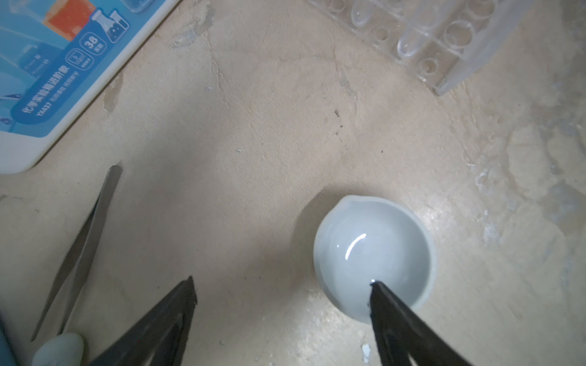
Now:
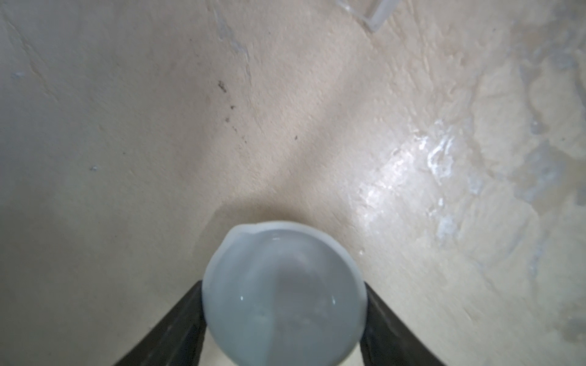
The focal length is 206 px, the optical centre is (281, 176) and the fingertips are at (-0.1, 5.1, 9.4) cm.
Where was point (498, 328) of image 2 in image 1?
[539, 330]
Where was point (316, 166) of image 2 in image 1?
[394, 172]
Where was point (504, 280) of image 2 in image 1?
[541, 285]
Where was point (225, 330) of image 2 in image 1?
[328, 267]
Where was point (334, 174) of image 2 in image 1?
[407, 180]
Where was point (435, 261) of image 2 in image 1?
[483, 259]
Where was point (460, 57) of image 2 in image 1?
[497, 118]
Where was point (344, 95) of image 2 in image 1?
[418, 130]
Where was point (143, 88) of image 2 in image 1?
[285, 107]
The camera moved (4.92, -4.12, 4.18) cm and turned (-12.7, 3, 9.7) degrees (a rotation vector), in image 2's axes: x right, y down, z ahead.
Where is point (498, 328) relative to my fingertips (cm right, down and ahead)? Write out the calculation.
Same point in image 1: (539, 330)
Lens distortion: small
Without the rotation = (539, 330) rotated by (12.7, -3, -9.7) degrees = (505, 226)
Disparity in y = 226 − 328 = -102 px
Pixels from centre = 226 − 176 = 50 px
Depth = (focal length × move down − pixels from centre × move ahead) ÷ disparity = (206 × (-4.12) − 50 × 4.18) ÷ (-102) = (-848.72 − 209) ÷ (-102) = -1057.72 ÷ (-102) = 10.4 cm
Right of the camera ≈ 11.0 cm
Down from the camera ≈ 7.2 cm
From the fingertips = (right, down, depth) − fingertips = (11.0, 7.2, 10.4) − (-0.1, 5.1, 9.4) = (11.1, 2.1, 1.0) cm
Would closing now pinch that exact spot? no
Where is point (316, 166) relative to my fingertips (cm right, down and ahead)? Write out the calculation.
Same point in image 1: (394, 172)
Lens distortion: small
Without the rotation = (394, 172) rotated by (12.7, -3, -9.7) degrees = (378, 108)
Disparity in x = 378 − 316 = 62 px
Pixels from centre = 378 − 281 = 97 px
Depth = (focal length × move right − pixels from centre × move ahead) ÷ disparity = (206 × 4.92 − 97 × 4.18) ÷ 62 = (1013.52 − 405.46) ÷ 62 = 608.06 ÷ 62 = 9.8 cm
Right of the camera = (x − centre x) × depth ÷ focal length = (316 − 281) × 9.8 ÷ 206 = 1.7 cm
Down from the camera = (y − centre y) × depth ÷ focal length = (166 − 176) × 9.8 ÷ 206 = -0.5 cm
From the fingertips = (right, down, depth) − fingertips = (1.7, -0.5, 9.8) − (-0.1, 5.1, 9.4) = (1.8, -5.6, 0.4) cm
Would closing now pinch that exact spot? no
